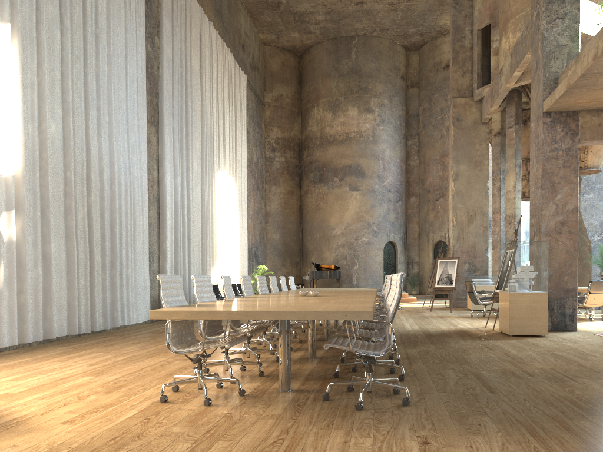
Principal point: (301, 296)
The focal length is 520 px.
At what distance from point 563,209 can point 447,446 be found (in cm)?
753

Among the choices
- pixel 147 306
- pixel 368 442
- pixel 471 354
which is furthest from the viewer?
pixel 147 306

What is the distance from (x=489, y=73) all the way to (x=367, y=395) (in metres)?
16.1

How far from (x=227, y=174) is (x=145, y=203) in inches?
240

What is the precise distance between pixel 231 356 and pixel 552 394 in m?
3.70

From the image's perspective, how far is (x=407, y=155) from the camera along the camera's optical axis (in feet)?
80.1

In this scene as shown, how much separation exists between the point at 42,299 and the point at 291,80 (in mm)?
19700

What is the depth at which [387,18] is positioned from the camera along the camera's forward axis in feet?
69.4

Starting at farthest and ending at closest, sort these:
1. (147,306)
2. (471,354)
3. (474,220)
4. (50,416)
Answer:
(474,220), (147,306), (471,354), (50,416)

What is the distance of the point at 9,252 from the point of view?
703 centimetres

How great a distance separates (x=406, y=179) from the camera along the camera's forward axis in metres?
24.2

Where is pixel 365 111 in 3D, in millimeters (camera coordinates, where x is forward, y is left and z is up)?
(22759, -2836, 8115)

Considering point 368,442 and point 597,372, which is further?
point 597,372

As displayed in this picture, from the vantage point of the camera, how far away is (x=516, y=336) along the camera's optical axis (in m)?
8.40

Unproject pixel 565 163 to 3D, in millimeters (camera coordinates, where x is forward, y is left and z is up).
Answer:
(9045, -4616, 2309)

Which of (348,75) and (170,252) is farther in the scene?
(348,75)

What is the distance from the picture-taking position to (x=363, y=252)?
23.0 metres

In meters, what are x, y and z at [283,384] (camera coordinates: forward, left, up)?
(4.48, 0.16, -0.76)

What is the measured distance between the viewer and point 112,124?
9674 millimetres

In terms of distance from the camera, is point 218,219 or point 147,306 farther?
point 218,219

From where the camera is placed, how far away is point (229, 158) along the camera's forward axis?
688 inches

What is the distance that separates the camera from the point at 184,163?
43.5 feet

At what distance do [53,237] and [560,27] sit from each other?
916 centimetres
